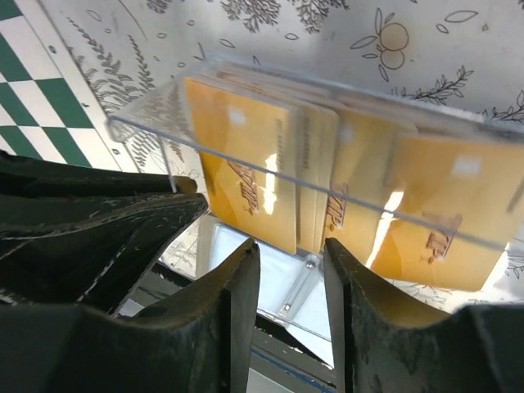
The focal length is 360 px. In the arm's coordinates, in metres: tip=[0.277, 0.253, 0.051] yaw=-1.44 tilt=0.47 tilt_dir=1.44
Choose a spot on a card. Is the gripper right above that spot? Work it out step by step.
Card: pixel (247, 124)
Where the gripper would land: (317, 202)
Error right in the picture: about -0.029 m
Error up in the picture: about 0.039 m
Picture right, in the arm's axes = (cos(yaw), sin(yaw)) = (cos(-1.44), sin(-1.44)) = (0.130, -0.991)
Picture up, in the arm's axes = (-sin(yaw), cos(yaw)) = (0.991, 0.130)
Move = error right * picture right + error up * picture up = -0.029 * (0.130, -0.991) + 0.039 * (0.991, 0.130) = (0.035, 0.034) m
Goal = tip + move = (0.277, 0.253) + (0.035, 0.034) = (0.312, 0.287) m
Length of the move = sqrt(0.035^2 + 0.034^2) = 0.049 m
Lined up (within 0.02 m)? 0.049 >= 0.02, so no
